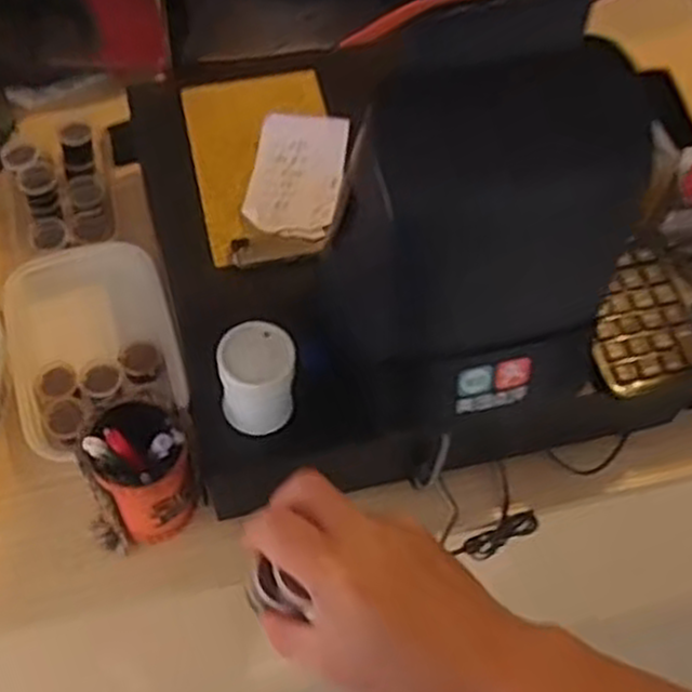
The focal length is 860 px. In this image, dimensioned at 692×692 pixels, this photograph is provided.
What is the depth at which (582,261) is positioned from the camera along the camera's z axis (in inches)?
23.43

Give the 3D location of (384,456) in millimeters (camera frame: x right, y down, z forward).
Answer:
(30, 93, 719)

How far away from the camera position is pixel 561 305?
2.007 feet

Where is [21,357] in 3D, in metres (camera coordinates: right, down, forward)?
(-0.312, 0.011, 0.792)

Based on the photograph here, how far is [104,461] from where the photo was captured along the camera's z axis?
0.62 m

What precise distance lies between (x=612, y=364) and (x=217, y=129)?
0.40 metres

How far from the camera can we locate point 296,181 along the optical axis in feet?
2.50

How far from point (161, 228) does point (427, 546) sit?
443 millimetres

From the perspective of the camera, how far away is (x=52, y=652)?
110.3 cm

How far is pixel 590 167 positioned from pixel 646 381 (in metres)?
0.19

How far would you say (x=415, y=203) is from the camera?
1.951 ft

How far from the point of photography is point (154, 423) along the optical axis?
64.1 centimetres

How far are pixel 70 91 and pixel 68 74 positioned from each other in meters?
0.02

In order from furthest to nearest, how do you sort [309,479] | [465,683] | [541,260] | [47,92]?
[47,92] > [541,260] > [309,479] > [465,683]

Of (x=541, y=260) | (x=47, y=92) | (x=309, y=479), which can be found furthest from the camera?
(x=47, y=92)

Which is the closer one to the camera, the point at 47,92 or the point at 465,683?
the point at 465,683

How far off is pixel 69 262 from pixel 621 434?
1.733 ft

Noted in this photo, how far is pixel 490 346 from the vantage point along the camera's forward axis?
637 millimetres

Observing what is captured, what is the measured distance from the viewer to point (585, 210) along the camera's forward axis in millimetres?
579

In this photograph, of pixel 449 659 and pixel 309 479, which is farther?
pixel 309 479

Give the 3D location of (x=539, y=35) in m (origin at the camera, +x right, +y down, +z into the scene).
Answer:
(0.107, -0.176, 0.527)

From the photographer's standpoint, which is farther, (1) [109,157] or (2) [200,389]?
(1) [109,157]

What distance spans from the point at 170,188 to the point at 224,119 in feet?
0.27
